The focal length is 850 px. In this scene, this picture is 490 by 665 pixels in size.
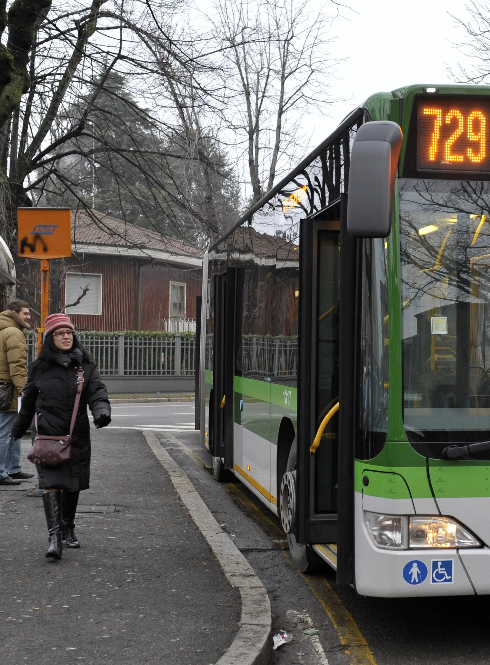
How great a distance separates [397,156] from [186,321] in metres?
35.4

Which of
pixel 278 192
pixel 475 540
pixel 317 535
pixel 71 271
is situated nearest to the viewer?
pixel 475 540

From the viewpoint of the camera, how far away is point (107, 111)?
16.1m

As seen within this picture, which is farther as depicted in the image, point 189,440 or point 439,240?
point 189,440

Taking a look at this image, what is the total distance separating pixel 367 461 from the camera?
171 inches

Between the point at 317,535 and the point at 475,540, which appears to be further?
the point at 317,535

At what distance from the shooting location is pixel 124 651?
13.9 feet

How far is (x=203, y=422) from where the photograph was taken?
12.0 meters

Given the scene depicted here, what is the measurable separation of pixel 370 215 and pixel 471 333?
0.86 metres

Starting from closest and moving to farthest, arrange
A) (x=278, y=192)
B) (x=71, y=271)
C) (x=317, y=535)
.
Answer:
(x=317, y=535), (x=278, y=192), (x=71, y=271)

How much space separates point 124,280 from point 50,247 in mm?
28129

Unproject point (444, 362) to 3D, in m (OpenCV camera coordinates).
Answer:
(1.01, 0.15, 4.32)

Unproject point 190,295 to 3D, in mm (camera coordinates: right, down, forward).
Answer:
(-2607, -1788, 40688)

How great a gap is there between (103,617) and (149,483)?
17.0 ft

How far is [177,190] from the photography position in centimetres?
1708

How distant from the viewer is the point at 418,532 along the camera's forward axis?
13.8ft

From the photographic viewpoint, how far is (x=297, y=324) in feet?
19.0

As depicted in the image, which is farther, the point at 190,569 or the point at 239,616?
the point at 190,569

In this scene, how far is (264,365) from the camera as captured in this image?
727 cm

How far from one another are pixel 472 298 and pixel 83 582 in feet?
10.2

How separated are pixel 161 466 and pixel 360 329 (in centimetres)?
752

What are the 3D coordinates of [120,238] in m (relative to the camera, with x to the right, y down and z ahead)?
(-2.66, -2.02, 18.27)

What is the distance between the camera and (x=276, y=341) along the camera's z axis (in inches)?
267
